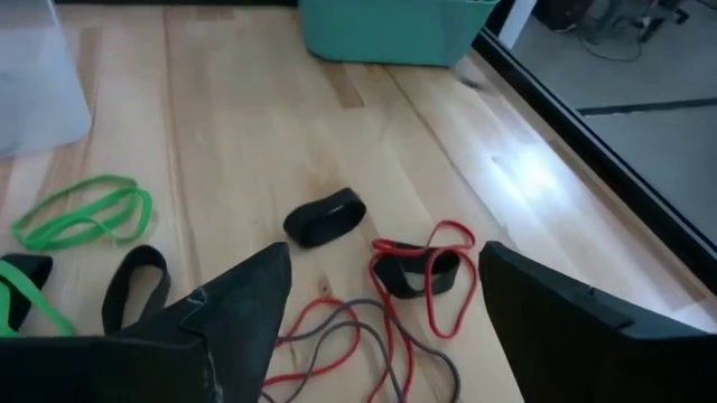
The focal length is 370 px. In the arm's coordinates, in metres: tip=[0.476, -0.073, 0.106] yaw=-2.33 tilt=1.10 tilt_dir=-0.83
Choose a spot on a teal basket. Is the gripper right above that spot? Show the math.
Teal basket: at (370, 31)
Going straight down, the gripper lands at: (345, 374)
Gap right in the picture ~ 0.010 m
Gap up in the picture ~ 0.293 m
Picture right, in the arm's axes = (cos(yaw), sin(yaw)) = (cos(-2.33), sin(-2.33)) = (-0.688, -0.725)
Picture up, in the arm's axes = (-sin(yaw), cos(yaw)) = (0.725, -0.688)
Move = gap right * picture right + gap up * picture up = 0.010 * (-0.688, -0.725) + 0.293 * (0.725, -0.688) = (0.206, -0.209) m
Target = tip + move = (0.476, -0.073) + (0.206, -0.209) = (0.682, -0.282) m
Length of the move = sqrt(0.206**2 + (-0.209)**2) = 0.293 m
Lined up (within 0.02 m)? 0.293 >= 0.02, so no
